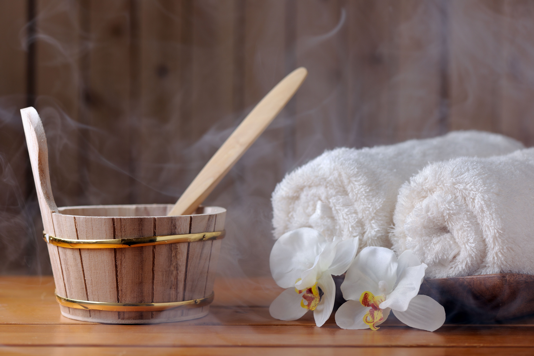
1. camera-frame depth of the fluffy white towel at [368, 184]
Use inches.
23.6 inches
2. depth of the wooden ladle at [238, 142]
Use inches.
24.1 inches
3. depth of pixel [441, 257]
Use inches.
21.4 inches
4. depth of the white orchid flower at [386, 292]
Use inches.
21.0 inches
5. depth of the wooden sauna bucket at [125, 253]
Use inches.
20.8 inches
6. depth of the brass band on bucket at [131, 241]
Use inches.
20.7 inches
